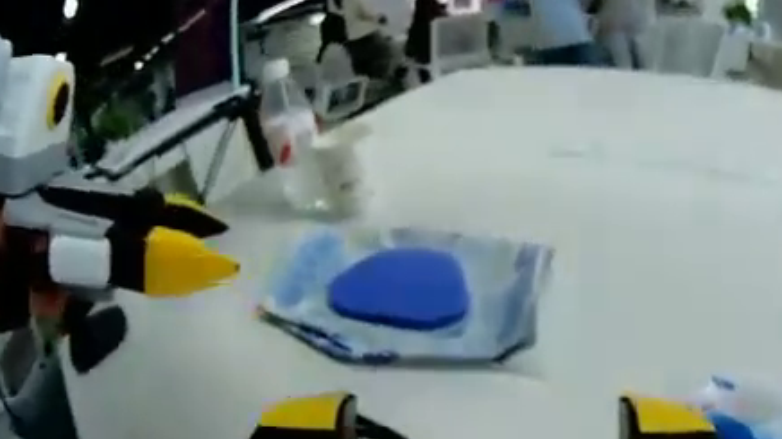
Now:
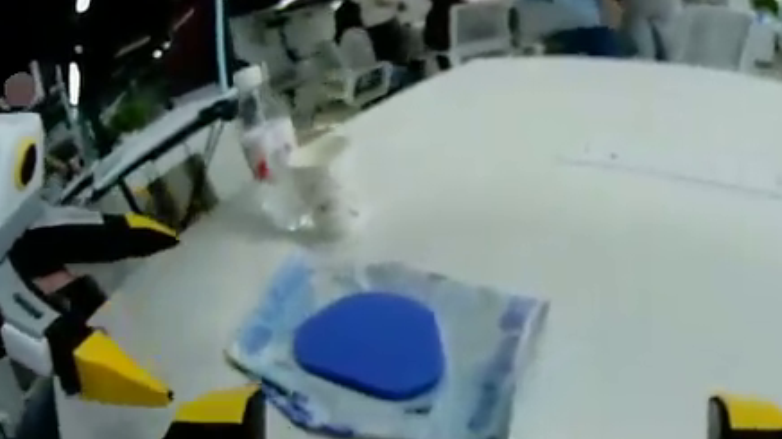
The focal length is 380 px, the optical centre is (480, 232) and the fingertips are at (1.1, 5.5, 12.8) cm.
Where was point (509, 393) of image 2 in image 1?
[530, 308]
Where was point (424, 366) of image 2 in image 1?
[451, 301]
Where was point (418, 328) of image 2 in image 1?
[443, 272]
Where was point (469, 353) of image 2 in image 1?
[491, 286]
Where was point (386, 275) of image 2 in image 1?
[410, 235]
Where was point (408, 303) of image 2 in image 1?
[432, 255]
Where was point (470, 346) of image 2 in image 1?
[492, 280]
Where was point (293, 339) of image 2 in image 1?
[327, 292]
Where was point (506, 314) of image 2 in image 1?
[518, 258]
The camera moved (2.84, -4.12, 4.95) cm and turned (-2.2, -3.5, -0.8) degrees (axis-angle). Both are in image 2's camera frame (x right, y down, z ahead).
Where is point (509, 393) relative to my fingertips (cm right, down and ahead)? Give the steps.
Match in image 1: (530, 308)
Lens distortion: too large to triangulate
Depth ≈ 16.9 cm
Right of the camera ≈ 1.3 cm
Down from the camera ≈ 7.7 cm
From the fingertips = (right, down, depth) − fingertips = (1.3, 7.7, 16.9) − (1.1, 5.5, 12.8) = (0.2, 2.2, 4.1) cm
If I closed now, would that point be between the fingertips? no
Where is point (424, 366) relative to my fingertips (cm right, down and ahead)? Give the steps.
Match in image 1: (451, 301)
Lens distortion: too large to triangulate
Depth ≈ 20.5 cm
Right of the camera ≈ -3.2 cm
Down from the camera ≈ 7.6 cm
From the fingertips = (right, down, depth) − fingertips = (-3.2, 7.6, 20.5) − (1.1, 5.5, 12.8) = (-4.3, 2.1, 7.7) cm
If I closed now, would that point be between the fingertips? no
